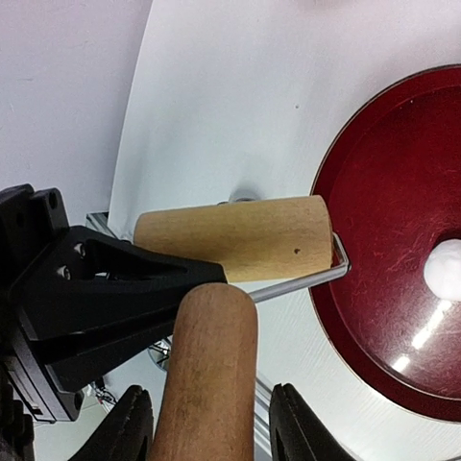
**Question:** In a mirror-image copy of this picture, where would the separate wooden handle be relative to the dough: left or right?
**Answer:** right

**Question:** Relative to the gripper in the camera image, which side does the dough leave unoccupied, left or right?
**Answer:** left

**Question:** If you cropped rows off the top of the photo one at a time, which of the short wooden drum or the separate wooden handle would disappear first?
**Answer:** the short wooden drum

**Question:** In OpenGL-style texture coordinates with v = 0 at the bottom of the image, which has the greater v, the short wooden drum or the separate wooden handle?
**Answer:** the short wooden drum

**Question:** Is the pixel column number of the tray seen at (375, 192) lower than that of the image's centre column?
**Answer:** no

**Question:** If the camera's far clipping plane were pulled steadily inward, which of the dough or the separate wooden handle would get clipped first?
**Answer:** the dough

